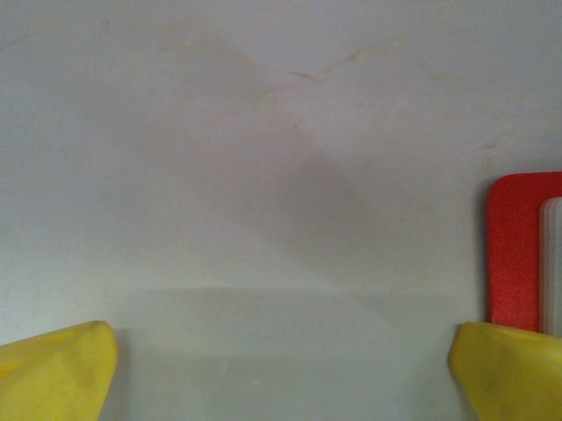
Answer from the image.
**Estimate depth: the red card @ (518, 196). (in millimeters)**
86

**Tell me the horizontal and vertical moves to align the end effector with the red card @ (518, 196). (in millimeters)**
58 to the right, then 38 up

